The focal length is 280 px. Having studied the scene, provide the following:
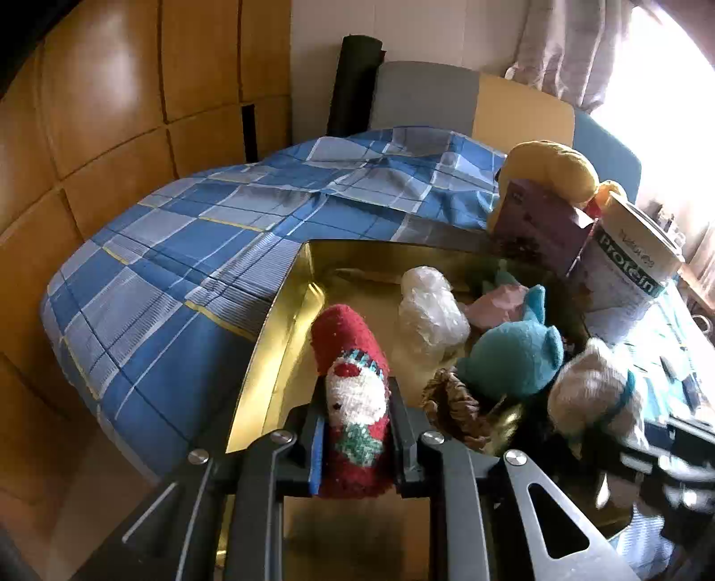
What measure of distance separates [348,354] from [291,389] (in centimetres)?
11.6

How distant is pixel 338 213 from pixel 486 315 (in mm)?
268

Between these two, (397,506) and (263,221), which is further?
(263,221)

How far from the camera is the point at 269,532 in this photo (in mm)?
42

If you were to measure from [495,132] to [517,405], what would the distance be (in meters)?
0.936

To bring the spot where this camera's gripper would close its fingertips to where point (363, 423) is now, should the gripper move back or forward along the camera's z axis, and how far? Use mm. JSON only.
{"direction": "back", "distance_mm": 47}

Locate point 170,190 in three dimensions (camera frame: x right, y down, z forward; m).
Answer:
(-0.453, -0.300, 0.516)

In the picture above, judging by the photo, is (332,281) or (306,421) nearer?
(306,421)

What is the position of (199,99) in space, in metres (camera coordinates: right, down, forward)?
(-0.515, -0.706, 0.596)

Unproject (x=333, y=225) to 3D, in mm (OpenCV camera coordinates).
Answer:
(-30, -122, 372)

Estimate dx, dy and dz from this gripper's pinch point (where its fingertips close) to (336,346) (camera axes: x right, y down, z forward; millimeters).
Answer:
(-7, -20, -15)

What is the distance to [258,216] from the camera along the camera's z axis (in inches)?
15.48

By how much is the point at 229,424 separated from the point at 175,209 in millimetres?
463

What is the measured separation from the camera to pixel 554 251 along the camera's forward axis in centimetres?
23.1

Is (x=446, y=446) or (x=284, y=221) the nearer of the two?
(x=446, y=446)

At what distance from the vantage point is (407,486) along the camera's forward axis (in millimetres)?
65

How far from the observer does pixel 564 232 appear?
21.2 cm

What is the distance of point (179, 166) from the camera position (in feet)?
2.182

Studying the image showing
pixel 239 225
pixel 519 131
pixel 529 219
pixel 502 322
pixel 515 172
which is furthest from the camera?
pixel 519 131

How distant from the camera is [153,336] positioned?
229 millimetres

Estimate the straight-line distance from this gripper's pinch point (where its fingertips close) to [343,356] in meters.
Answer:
0.029

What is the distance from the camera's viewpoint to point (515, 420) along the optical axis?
15.9 cm

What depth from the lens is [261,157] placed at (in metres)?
1.028

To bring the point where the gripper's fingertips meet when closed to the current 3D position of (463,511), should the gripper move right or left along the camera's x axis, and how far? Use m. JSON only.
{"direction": "right", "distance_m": 0.026}

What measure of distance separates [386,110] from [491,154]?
17.22 inches

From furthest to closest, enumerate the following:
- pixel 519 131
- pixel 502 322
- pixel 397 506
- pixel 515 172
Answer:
pixel 519 131
pixel 515 172
pixel 502 322
pixel 397 506

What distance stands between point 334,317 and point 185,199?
1.786 feet
